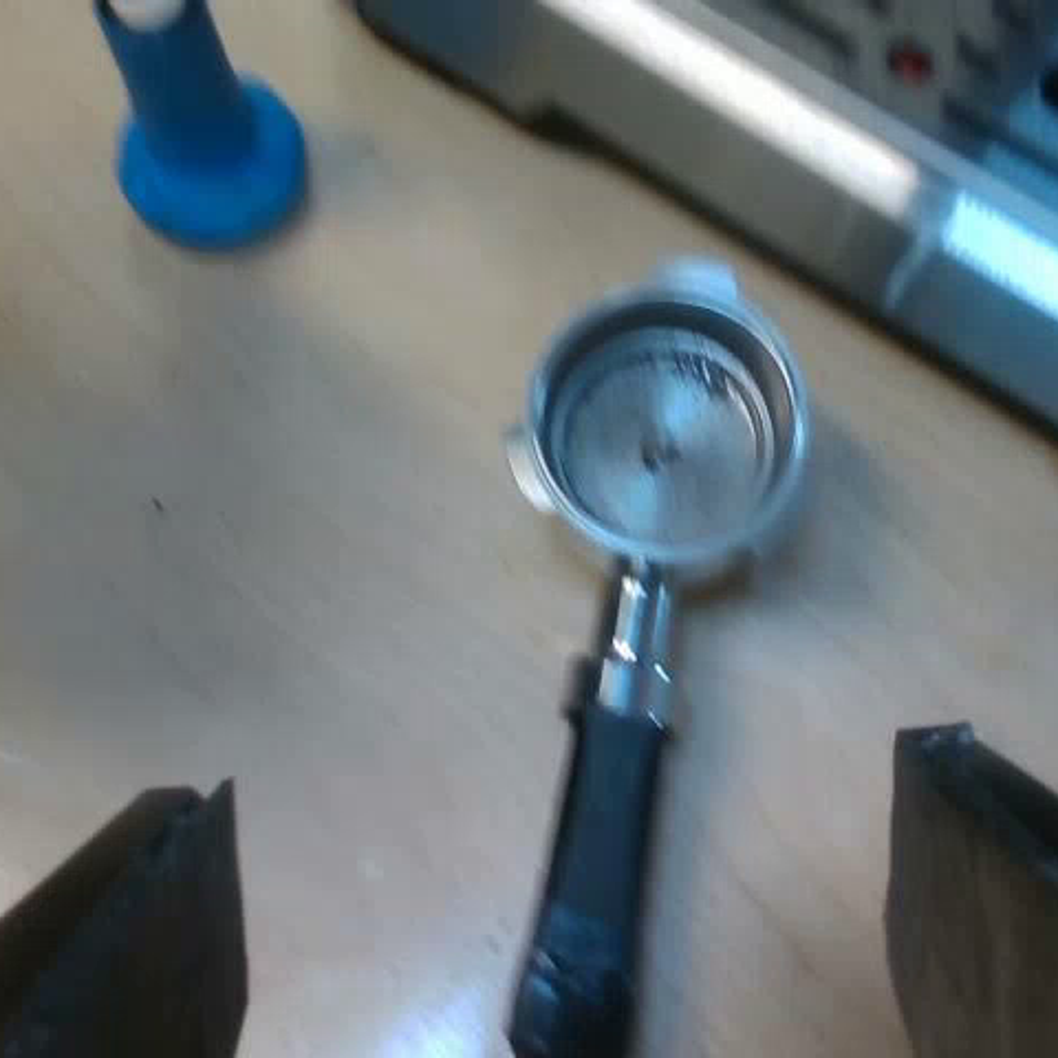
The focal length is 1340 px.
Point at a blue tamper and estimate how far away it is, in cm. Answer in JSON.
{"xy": [203, 133], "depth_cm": 34.5}
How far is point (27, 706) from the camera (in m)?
0.333
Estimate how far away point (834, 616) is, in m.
0.335
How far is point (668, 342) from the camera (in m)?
0.299
